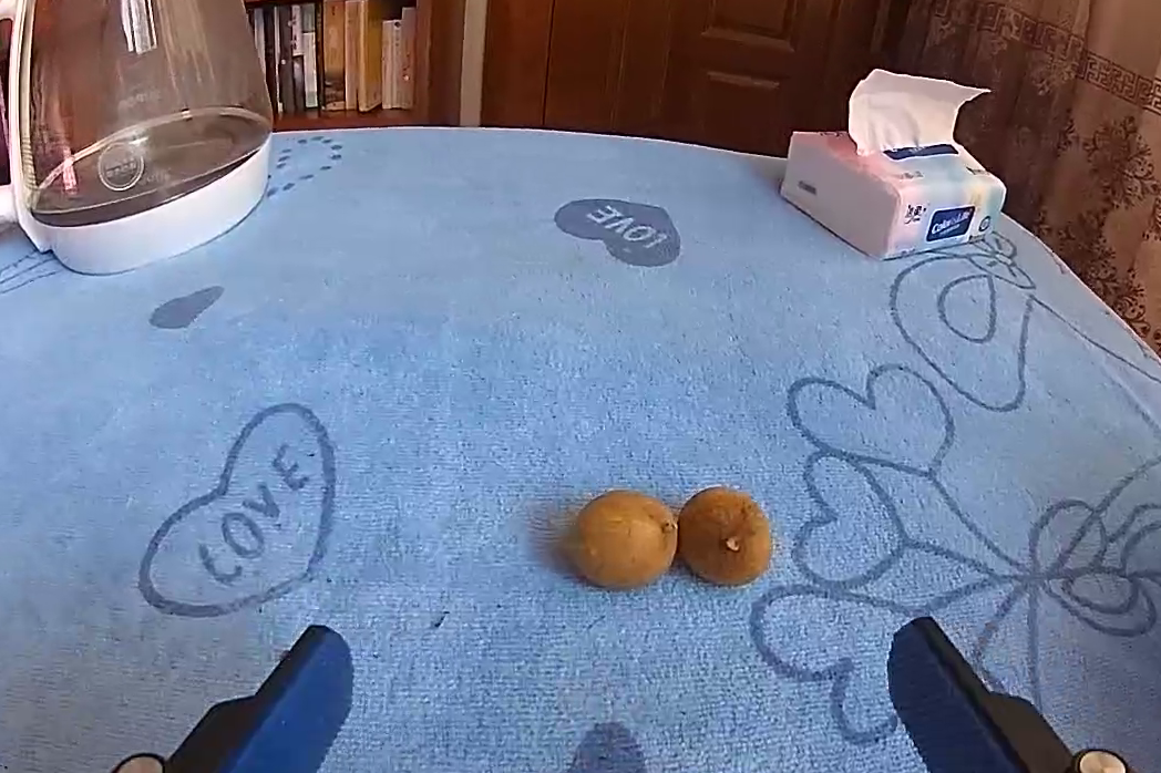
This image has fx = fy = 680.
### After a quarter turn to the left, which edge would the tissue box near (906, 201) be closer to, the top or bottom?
Top

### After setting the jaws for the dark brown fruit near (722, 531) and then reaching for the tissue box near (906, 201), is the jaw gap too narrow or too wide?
Too narrow

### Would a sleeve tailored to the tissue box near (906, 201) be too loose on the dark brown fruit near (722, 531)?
Yes

